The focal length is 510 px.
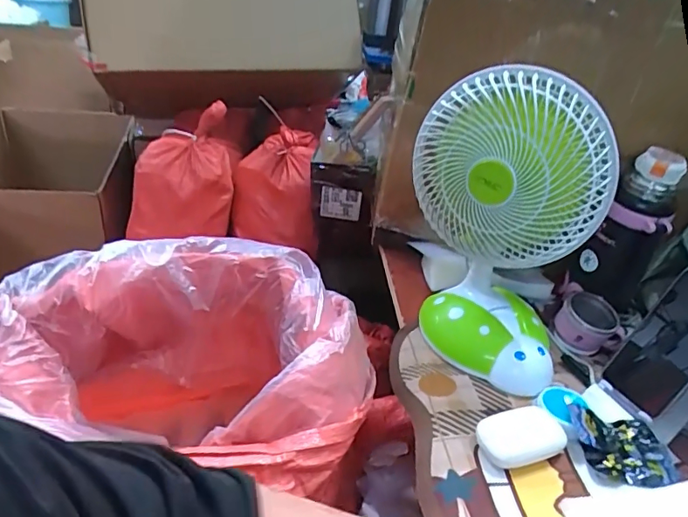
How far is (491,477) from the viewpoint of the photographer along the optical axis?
0.504m

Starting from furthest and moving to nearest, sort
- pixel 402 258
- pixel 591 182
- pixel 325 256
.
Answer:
pixel 325 256 → pixel 402 258 → pixel 591 182

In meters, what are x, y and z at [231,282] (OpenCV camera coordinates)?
(-0.129, 0.028, 0.583)

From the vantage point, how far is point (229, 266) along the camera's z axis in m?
0.579

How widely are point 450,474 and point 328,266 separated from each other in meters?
0.763

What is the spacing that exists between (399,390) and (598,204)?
12.10 inches

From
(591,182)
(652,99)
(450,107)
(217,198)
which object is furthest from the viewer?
(217,198)

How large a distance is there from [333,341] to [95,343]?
0.291 meters

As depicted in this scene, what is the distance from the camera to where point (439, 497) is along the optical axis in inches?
19.06

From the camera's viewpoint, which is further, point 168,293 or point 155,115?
point 155,115

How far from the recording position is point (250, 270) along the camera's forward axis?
23.53 inches

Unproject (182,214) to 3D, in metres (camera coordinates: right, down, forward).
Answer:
(-0.313, -0.085, 0.978)

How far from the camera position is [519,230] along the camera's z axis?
1.755ft

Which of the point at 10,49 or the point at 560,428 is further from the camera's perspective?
the point at 10,49

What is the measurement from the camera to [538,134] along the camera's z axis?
1.610 ft

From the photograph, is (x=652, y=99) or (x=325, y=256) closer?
(x=652, y=99)

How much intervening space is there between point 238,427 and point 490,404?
0.286m

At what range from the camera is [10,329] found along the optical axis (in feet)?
1.767

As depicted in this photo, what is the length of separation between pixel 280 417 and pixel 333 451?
2.47 inches

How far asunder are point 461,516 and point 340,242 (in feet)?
2.462

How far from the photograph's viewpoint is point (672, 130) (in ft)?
2.123

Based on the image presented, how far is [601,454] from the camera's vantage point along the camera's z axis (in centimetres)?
52.6

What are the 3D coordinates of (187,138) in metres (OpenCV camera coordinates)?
(-0.294, -0.225, 0.949)
